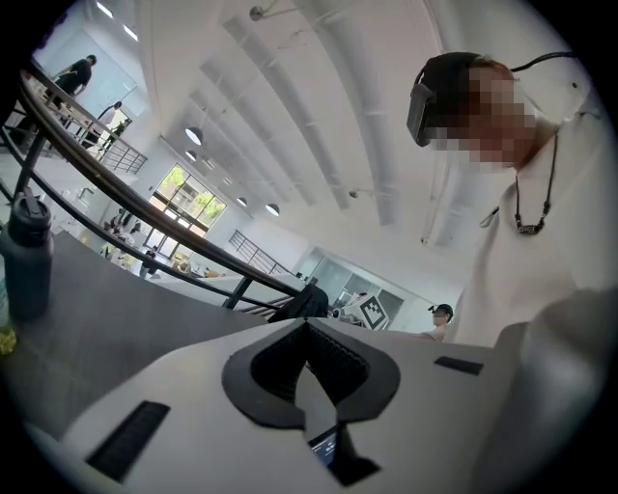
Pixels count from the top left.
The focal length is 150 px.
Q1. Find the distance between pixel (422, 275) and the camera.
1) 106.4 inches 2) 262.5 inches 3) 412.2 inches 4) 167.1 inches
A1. 1

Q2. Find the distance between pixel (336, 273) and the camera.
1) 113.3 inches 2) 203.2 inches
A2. 2

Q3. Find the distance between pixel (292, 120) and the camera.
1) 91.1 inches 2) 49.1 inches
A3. 1

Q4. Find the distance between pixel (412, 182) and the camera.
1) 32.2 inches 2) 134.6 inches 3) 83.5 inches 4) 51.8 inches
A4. 3

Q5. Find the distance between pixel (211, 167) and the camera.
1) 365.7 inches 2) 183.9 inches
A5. 2

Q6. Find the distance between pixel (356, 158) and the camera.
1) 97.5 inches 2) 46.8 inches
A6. 1

